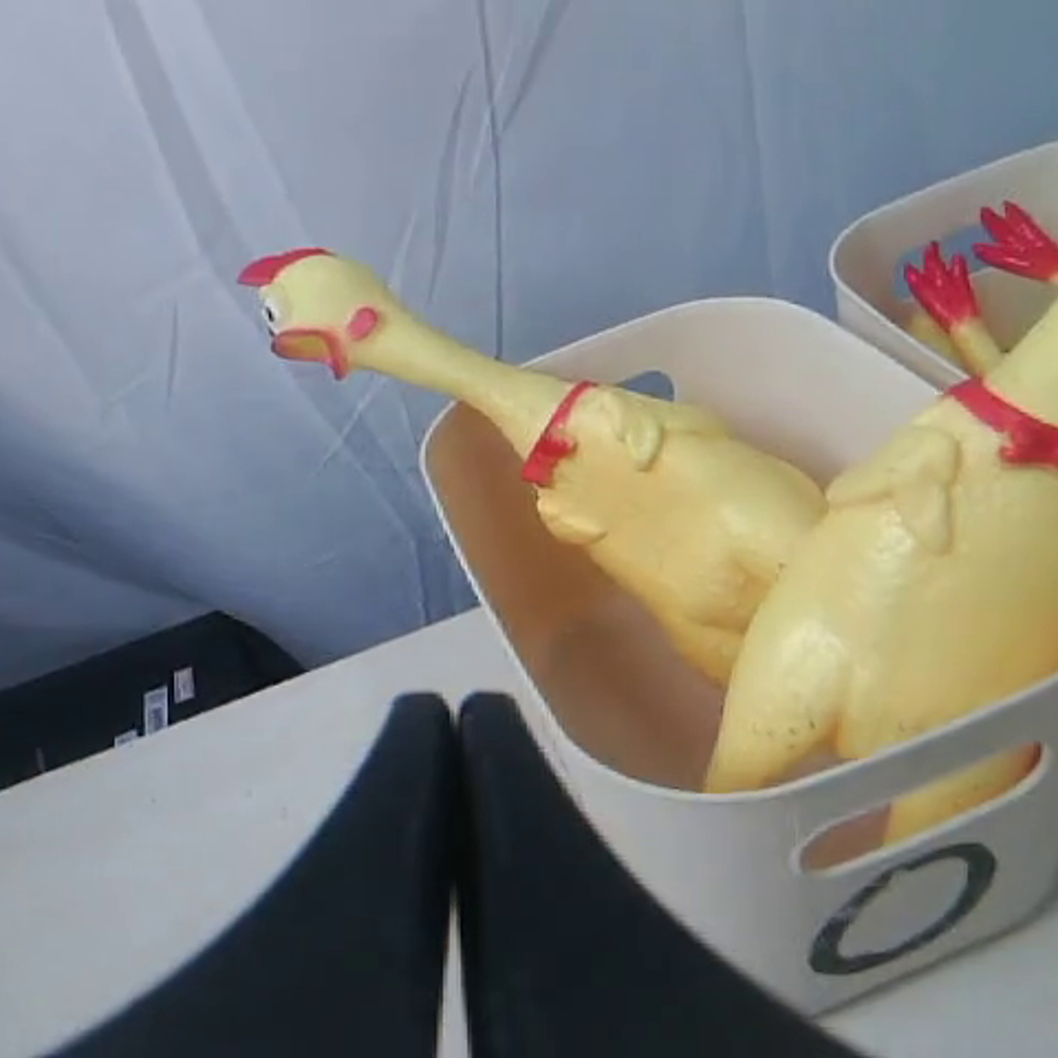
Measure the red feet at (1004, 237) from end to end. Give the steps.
Actual span ≈ 4.2 cm
Opposite edges: (981, 214), (1048, 281)
Apparent span = √((1048 − 981)² + (281 − 214)²) = 95 px
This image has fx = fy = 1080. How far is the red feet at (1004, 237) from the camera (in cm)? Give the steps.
Distance = focal length × actual span / apparent span = 1080 × 4.2 / 95 = 47.7 cm
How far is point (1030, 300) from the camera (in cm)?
50.2
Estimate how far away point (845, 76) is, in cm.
60.9
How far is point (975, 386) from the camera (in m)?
0.311
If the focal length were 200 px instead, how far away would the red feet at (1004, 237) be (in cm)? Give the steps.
Distance = focal length × actual span / apparent span = 200 × 4.2 / 95 = 8.8 cm
